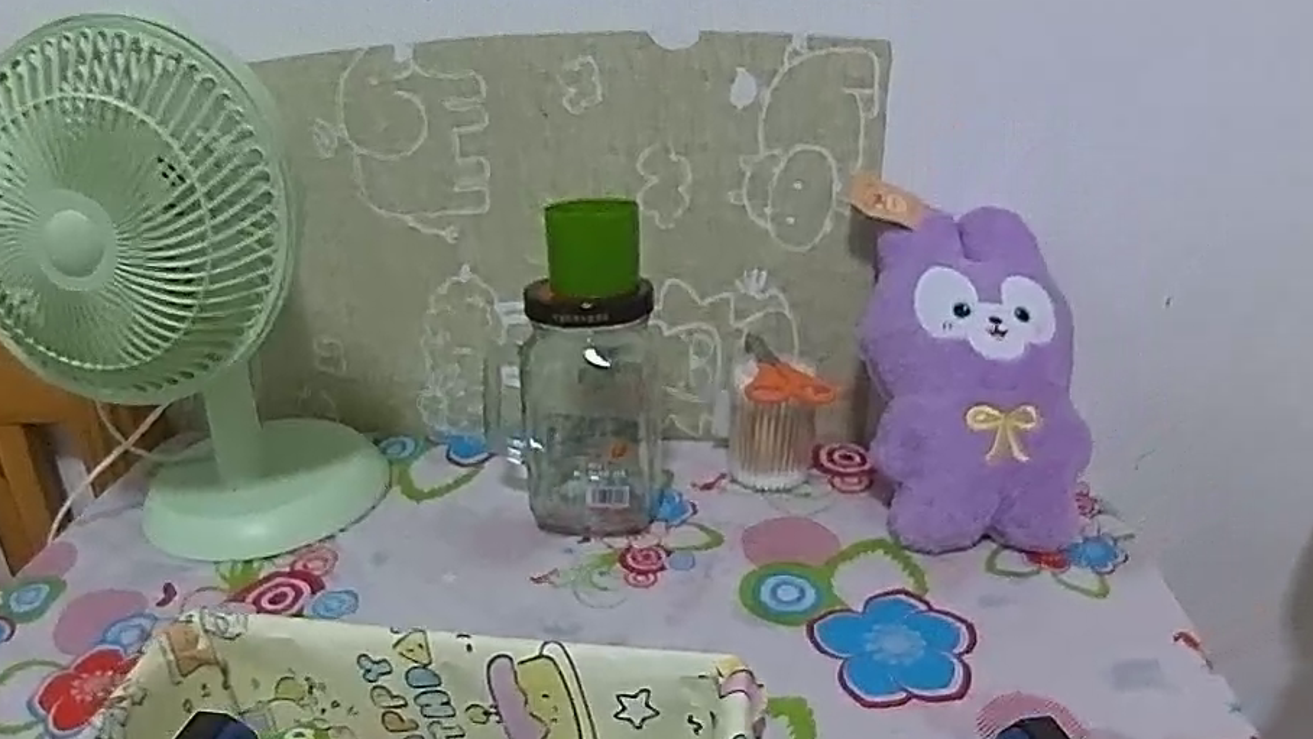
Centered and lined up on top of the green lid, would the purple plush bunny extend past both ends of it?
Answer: Yes.
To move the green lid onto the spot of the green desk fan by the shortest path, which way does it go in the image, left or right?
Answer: Left.
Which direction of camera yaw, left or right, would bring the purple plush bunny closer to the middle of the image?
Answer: Right.
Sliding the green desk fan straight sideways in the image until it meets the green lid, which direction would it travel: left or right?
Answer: Right.
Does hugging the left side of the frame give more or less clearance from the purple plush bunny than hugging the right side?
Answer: More.
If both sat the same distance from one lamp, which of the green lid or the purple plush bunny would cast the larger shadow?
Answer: The purple plush bunny.
